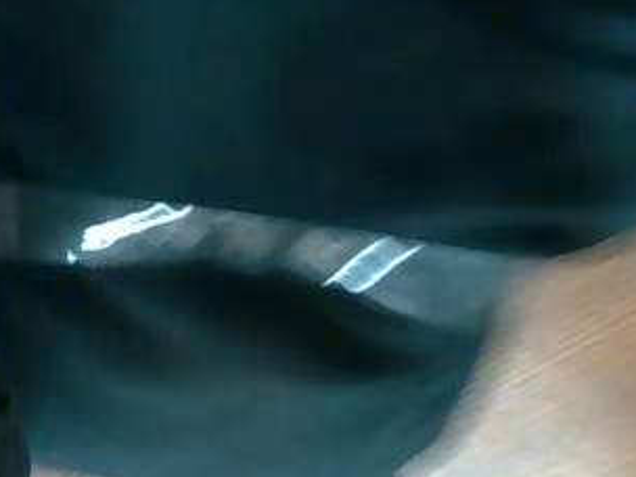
Q: is the surface at (582, 76) behind the surface at (551, 365) depth-wise
Answer yes or no.
A: No
Q: is the surface at (459, 220) behind the surface at (321, 36) depth-wise
Answer yes or no.
A: Yes
Q: is the surface at (626, 321) behind the surface at (492, 134) depth-wise
Answer yes or no.
A: Yes
